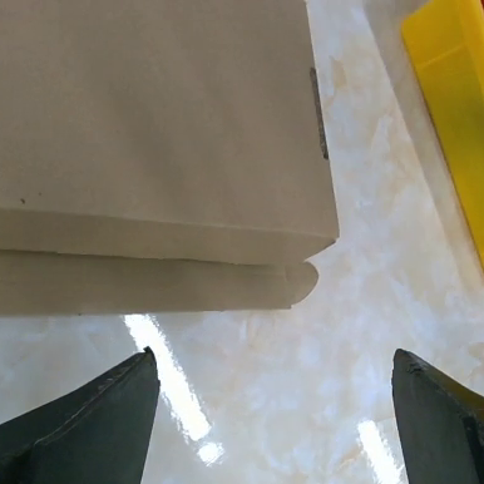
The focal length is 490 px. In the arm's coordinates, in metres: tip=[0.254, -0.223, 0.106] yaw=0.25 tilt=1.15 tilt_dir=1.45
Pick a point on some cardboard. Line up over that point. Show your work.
Cardboard: at (128, 128)
Spot straight below the gripper: (147, 369)
Offset right in the image ≈ -0.028 m
Offset up in the image ≈ 0.091 m
Image right, in the arm's axes = (cos(yaw), sin(yaw)) = (cos(0.25), sin(0.25)) = (0.969, 0.247)
Image up, in the arm's axes = (-sin(yaw), cos(yaw)) = (-0.247, 0.969)
Move = offset right × image right + offset up × image up = -0.028 × (0.969, 0.247) + 0.091 × (-0.247, 0.969) = (-0.050, 0.081) m
New position = tip + move = (0.254, -0.223) + (-0.050, 0.081) = (0.204, -0.142) m
Distance to move = √((-0.050)² + 0.081²) = 0.095 m
Lined up before the move (within 0.02 m)? 0.095 ≥ 0.02, so no
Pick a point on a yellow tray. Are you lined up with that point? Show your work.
Yellow tray: at (448, 40)
Spot straight below the gripper: (147, 369)
Offset right in the image ≈ 0.188 m
Offset up in the image ≈ 0.222 m
Image right, in the arm's axes = (cos(yaw), sin(yaw)) = (cos(0.25), sin(0.25)) = (0.969, 0.247)
Image up, in the arm's axes = (-sin(yaw), cos(yaw)) = (-0.247, 0.969)
Move = offset right × image right + offset up × image up = 0.188 × (0.969, 0.247) + 0.222 × (-0.247, 0.969) = (0.127, 0.262) m
New position = tip + move = (0.254, -0.223) + (0.127, 0.262) = (0.381, 0.039) m
Distance to move = √(0.127² + 0.262²) = 0.291 m
Lined up (within 0.02 m)? 0.291 ≥ 0.02, so no
